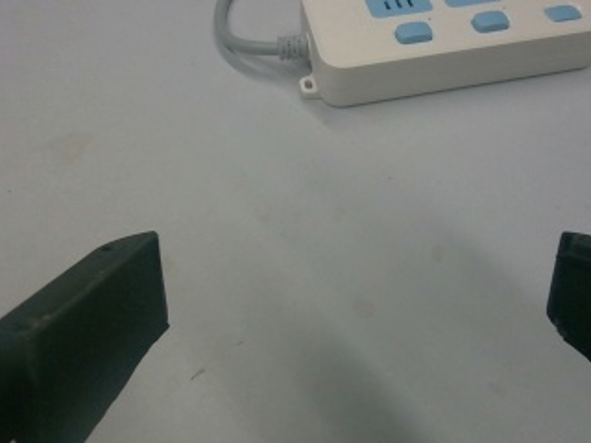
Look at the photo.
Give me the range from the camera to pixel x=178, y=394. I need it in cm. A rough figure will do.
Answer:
About 16 centimetres.
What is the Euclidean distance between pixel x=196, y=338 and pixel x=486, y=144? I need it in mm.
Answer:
About 169 millimetres.
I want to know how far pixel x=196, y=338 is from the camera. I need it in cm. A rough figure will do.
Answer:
About 17 centimetres.
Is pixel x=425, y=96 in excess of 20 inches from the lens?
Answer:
No.
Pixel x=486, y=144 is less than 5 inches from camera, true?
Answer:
No.
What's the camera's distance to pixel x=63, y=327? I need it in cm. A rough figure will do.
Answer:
About 7 centimetres.
